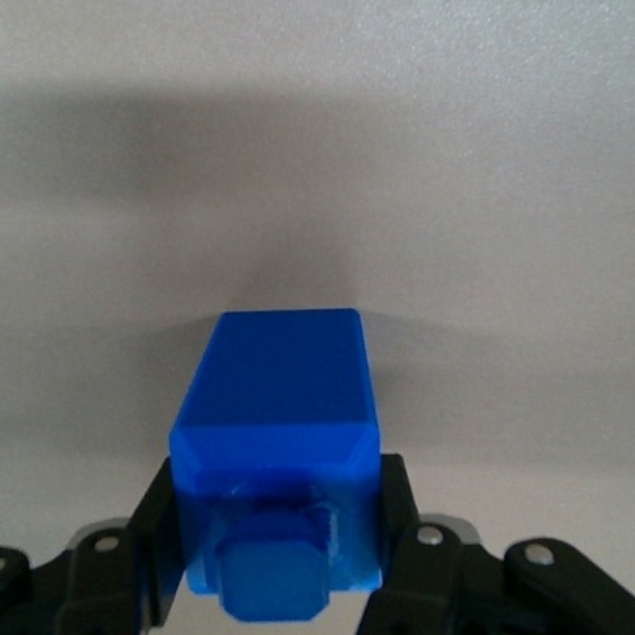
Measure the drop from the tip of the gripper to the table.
4.5 cm.
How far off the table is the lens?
17.8 cm.
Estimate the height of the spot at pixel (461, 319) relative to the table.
0.0 cm.
